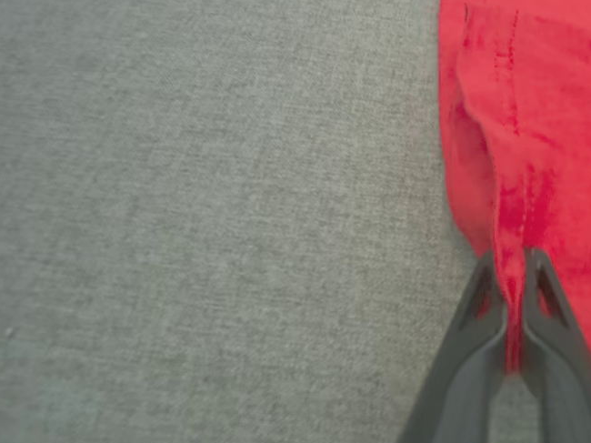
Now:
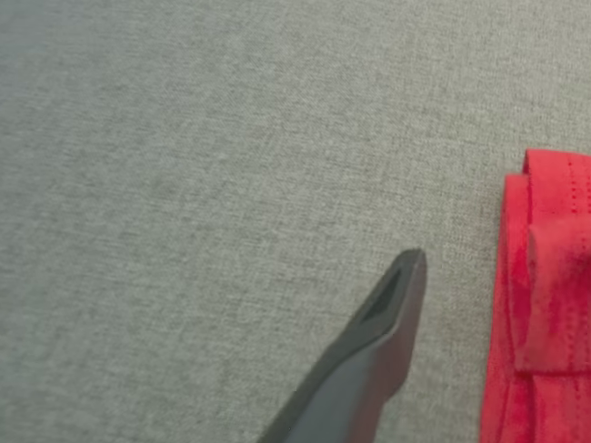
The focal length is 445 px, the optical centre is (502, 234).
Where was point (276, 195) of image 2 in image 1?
[193, 65]
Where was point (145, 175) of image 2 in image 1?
[71, 54]
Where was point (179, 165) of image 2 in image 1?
[103, 45]
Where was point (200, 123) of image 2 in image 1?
[125, 11]
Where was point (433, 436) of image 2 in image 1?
[333, 258]
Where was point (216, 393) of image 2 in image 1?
[126, 225]
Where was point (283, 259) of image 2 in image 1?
[195, 116]
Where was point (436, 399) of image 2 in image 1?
[338, 228]
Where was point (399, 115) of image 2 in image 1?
out of view
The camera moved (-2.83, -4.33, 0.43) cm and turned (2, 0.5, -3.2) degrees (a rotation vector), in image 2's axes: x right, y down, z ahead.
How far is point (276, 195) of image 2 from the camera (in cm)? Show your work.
Match in image 1: (193, 65)
Lens distortion: too large to triangulate
Depth by eye ≈ 13.8 cm
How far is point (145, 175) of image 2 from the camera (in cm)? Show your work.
Match in image 1: (71, 54)
Lens distortion: too large to triangulate
Depth by eye ≈ 13.4 cm
